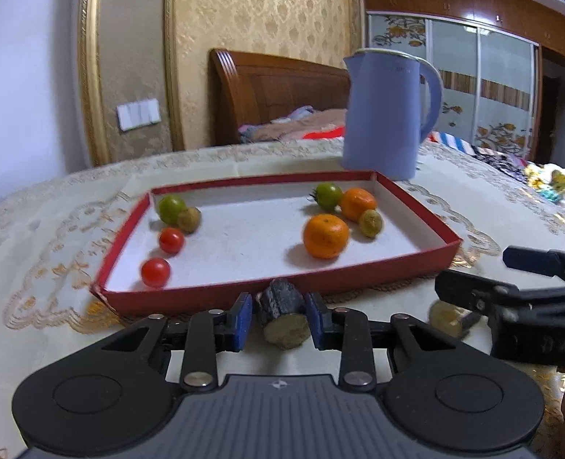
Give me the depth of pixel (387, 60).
About 35.8 centimeters.
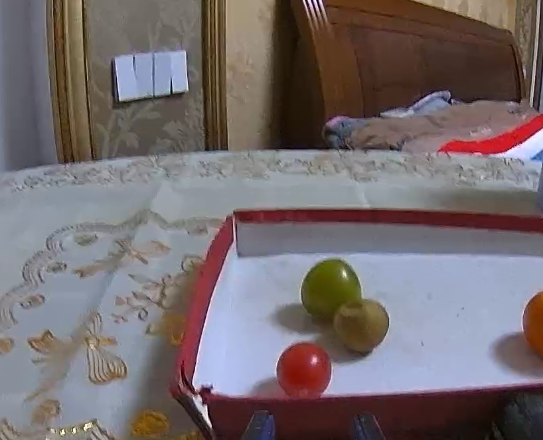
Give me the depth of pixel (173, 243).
About 38.4 centimeters.
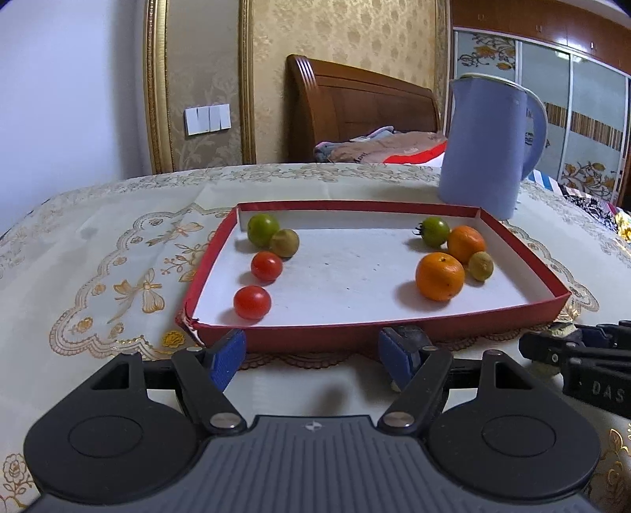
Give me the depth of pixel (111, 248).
About 30.6 centimeters.
